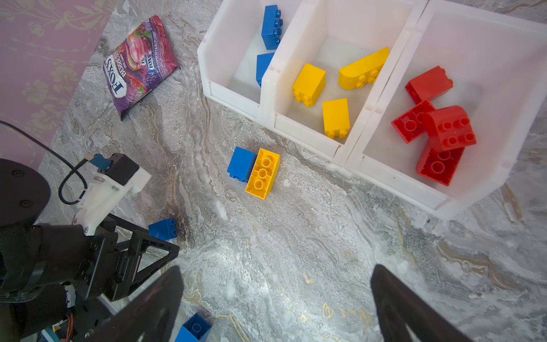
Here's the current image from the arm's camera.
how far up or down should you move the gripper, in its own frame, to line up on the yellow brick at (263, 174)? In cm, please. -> down by 4.7 cm
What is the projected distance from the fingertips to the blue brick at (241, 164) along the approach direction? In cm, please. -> 18.9 cm
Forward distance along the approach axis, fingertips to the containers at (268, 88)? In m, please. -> 0.192 m
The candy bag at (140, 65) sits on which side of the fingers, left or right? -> left
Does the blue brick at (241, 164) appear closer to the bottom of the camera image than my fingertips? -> no
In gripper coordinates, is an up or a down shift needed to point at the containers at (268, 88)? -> up
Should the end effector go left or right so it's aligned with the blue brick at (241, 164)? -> left
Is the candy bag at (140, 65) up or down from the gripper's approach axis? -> up
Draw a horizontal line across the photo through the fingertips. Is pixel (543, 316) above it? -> no
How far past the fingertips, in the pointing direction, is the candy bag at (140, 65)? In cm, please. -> 33.5 cm
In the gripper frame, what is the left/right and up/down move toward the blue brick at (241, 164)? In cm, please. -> left by 4.9 cm, then down by 3.2 cm
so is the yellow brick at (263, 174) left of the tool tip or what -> yes
